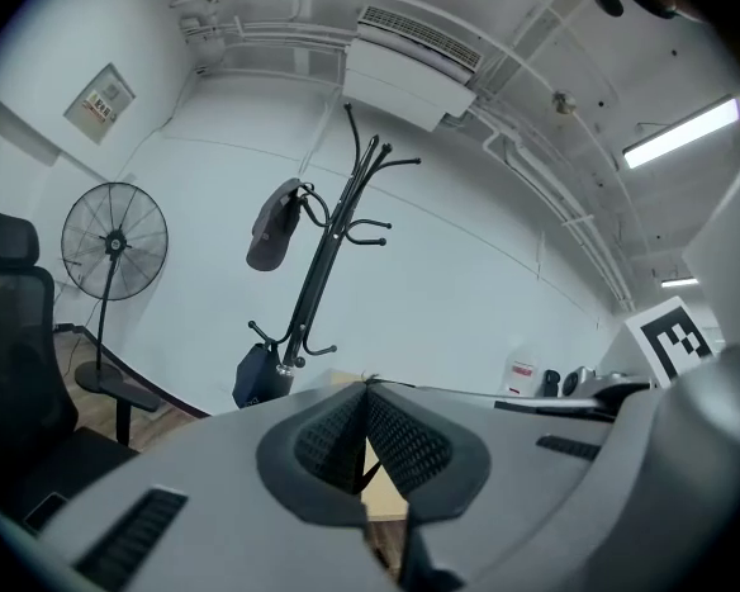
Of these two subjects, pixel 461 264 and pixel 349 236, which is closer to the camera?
pixel 349 236

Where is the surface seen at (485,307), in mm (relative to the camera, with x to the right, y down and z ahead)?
(1062, 109, 1610)

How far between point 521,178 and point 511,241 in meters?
0.67

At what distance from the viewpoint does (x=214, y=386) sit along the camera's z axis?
108.2 cm

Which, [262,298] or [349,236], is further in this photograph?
[262,298]

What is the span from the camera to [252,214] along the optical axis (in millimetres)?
1219

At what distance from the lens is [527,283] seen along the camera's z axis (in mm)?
1777

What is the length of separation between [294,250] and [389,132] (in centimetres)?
148.3

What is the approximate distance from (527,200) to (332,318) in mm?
2706

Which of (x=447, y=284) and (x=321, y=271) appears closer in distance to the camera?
(x=321, y=271)

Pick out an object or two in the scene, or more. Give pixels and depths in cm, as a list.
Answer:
- black coat rack (321, 265): 48.8 cm
- gray cap (274, 226): 55.9 cm

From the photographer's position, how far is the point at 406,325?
1424 millimetres

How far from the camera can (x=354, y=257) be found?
1371 mm

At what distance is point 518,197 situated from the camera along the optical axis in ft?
6.06

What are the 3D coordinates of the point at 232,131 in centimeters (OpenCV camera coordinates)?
(-126.6, -151.9, 118.6)

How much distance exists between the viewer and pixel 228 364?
1120 mm

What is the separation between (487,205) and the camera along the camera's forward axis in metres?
1.71

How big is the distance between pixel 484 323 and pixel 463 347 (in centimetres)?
31.9
